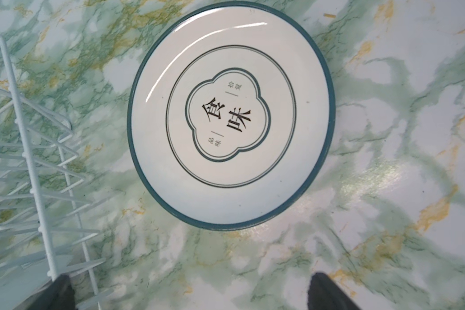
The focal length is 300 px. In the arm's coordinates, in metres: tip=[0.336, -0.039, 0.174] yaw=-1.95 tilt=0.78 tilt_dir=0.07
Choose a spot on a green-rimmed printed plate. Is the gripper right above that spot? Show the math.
Green-rimmed printed plate: pixel (231, 114)
Going straight down, the gripper lands at: (266, 228)
Error right in the picture ≈ -0.022 m
Error up in the picture ≈ 0.087 m
Picture right, in the arm's axes = (cos(yaw), sin(yaw)) = (cos(-1.95), sin(-1.95)) = (-0.370, -0.929)
Picture up, in the arm's axes = (-sin(yaw), cos(yaw)) = (0.929, -0.370)
Move = error right * picture right + error up * picture up = -0.022 * (-0.370, -0.929) + 0.087 * (0.929, -0.370) = (0.089, -0.012) m
New position = tip + move = (0.336, -0.039) + (0.089, -0.012) = (0.425, -0.051) m
Length of the move = sqrt(0.089^2 + (-0.012)^2) = 0.090 m
Lined up (within 0.02 m)? 0.090 >= 0.02, so no
